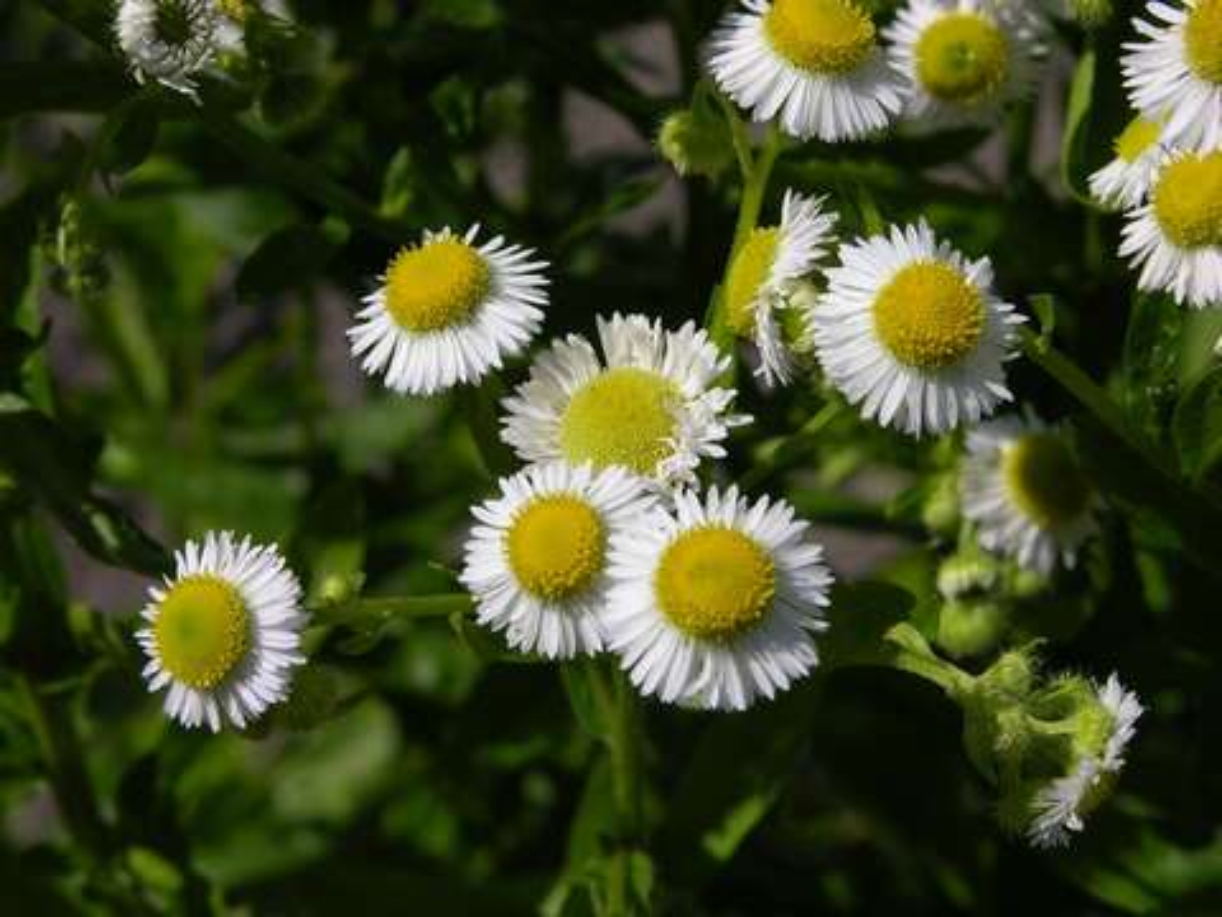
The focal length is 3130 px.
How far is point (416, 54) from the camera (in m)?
0.287
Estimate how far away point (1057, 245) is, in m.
0.284
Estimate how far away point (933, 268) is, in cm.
23.2
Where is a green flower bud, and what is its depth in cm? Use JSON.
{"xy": [971, 627], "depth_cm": 25.9}
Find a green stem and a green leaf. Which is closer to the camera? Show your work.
Green stem: pixel (1093, 401), depth ≈ 23.7 cm
Green leaf: pixel (288, 261), depth ≈ 26.7 cm
Compare the depths: 23.7 < 26.7
Closer to the camera: green stem
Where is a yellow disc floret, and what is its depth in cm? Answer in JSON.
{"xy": [714, 582], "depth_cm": 22.5}
